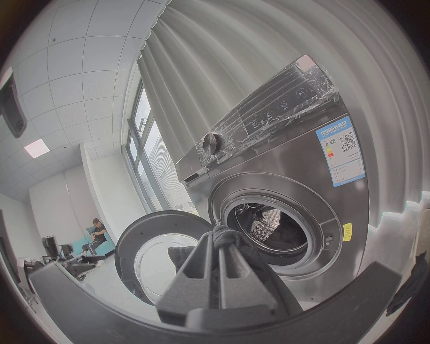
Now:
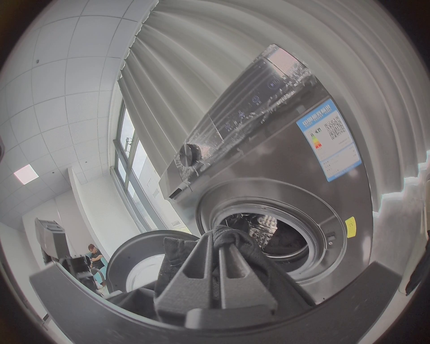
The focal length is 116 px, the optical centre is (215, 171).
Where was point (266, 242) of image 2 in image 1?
[267, 235]
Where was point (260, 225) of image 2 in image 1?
[264, 219]
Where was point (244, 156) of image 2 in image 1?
[264, 153]
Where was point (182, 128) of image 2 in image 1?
[200, 115]
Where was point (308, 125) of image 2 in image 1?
[325, 135]
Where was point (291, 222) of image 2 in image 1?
[296, 217]
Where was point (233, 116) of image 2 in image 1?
[260, 115]
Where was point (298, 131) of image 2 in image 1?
[316, 139]
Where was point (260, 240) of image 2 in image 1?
[262, 233]
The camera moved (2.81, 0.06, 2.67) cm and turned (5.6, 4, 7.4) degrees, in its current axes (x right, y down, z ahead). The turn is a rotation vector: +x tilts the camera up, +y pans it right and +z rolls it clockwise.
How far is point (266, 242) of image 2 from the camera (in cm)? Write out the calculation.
Match in image 1: (267, 235)
Lens distortion: too large to triangulate
Estimated depth ≈ 52.6 cm
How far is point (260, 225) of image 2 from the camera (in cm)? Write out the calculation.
Match in image 1: (264, 219)
Lens distortion: too large to triangulate
Estimated depth ≈ 63.4 cm
